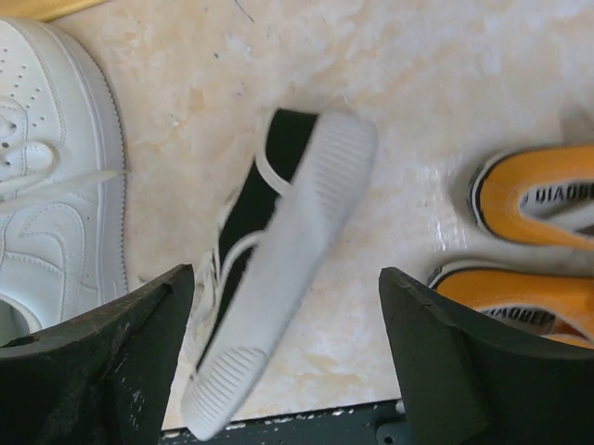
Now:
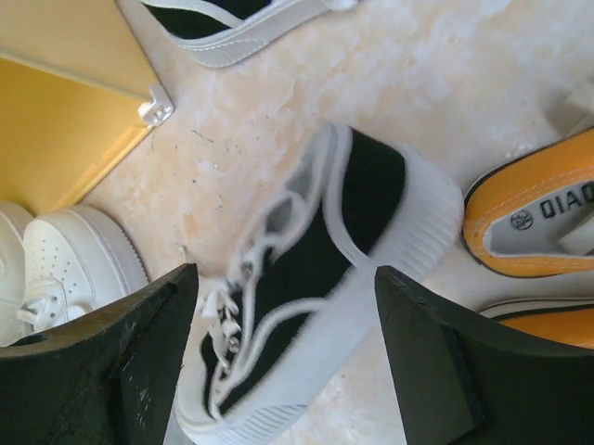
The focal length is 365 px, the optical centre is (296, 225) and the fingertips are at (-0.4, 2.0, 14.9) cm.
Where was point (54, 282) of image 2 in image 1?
[15, 106]
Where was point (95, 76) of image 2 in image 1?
out of view
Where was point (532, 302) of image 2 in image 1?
[484, 261]
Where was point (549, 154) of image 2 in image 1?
[572, 152]
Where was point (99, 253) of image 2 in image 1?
[78, 93]
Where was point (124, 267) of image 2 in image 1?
[103, 119]
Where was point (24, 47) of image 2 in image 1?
out of view
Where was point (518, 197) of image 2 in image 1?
[550, 176]
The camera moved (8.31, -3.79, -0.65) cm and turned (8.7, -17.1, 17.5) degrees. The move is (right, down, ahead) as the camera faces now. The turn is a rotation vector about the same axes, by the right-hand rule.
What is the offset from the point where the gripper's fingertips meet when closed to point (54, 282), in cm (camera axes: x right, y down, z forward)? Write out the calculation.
In image 1: (15, 106)
Lens distortion: small
Without the rotation = (15, 106) rotated by (-8.7, 17.1, -17.5) degrees = (152, 237)
Shift in x = 152 - 54 = 98 px
Pixels from centre = 152 - 296 = -144 px
Depth = (focal length * move right - pixels from centre * move ahead) / shift = (365 * 8.31 - (-144) * (-0.65)) / 98 = (3033.15 - 93.6) / 98 = 2939.55 / 98 = 30.0 cm
Right of the camera: about -20.2 cm
Down from the camera: about 4.7 cm
Offset = (right, down, depth) - fingertips = (-20.2, 4.7, 30.0) - (-0.4, 2.0, 14.9) = (-19.8, 2.7, 15.1) cm
Between the fingers? no
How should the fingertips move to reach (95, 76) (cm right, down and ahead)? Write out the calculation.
In image 1: out of view, so can't triangulate
Depth: about 24.5 cm
Right of the camera: about -13.7 cm
Down from the camera: about -10.2 cm
Offset = (right, down, depth) - fingertips = (-13.7, -10.2, 24.5) - (-0.4, 2.0, 14.9) = (-13.3, -12.2, 9.6) cm
Between the fingers? no
